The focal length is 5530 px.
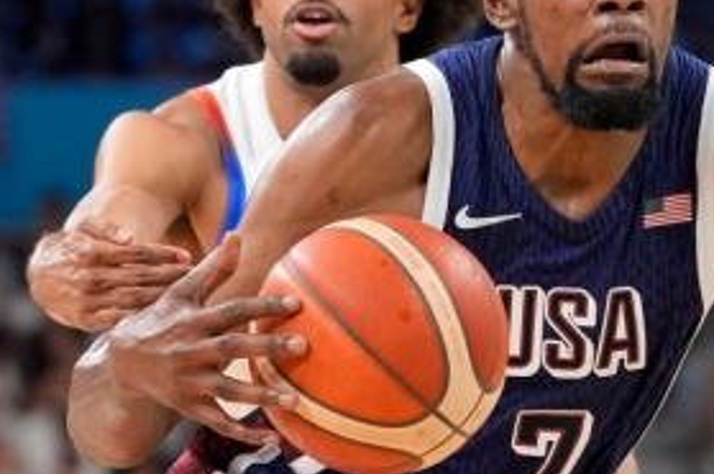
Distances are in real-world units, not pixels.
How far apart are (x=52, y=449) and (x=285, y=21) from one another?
16.9m

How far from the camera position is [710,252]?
891cm

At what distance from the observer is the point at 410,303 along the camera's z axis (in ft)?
26.5

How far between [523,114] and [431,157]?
165 millimetres

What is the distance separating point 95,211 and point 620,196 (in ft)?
5.43

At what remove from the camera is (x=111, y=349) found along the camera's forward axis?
7.93 m

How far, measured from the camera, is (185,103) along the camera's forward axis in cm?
1074

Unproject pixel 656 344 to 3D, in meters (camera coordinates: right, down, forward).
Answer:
(0.48, 0.17, 8.91)

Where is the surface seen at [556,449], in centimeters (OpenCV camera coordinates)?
(32, 34, 894)

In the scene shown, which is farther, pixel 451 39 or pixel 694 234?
pixel 451 39

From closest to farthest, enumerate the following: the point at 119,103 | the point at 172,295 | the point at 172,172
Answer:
the point at 172,295
the point at 172,172
the point at 119,103

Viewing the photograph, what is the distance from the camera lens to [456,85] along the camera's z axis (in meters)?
8.86

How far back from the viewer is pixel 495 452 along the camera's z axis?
8.87 meters

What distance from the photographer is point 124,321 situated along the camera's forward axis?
8.08 metres

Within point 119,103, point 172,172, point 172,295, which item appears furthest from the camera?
point 119,103

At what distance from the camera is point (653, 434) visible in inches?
1234

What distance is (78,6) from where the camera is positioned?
108 feet

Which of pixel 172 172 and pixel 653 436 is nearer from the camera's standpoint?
pixel 172 172

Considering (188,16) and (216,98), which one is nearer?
(216,98)

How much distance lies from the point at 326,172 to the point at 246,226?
159 mm

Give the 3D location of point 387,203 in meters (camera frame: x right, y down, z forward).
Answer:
(0.05, -0.05, 8.73)

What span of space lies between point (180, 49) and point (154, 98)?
223 cm

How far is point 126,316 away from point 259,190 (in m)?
0.38
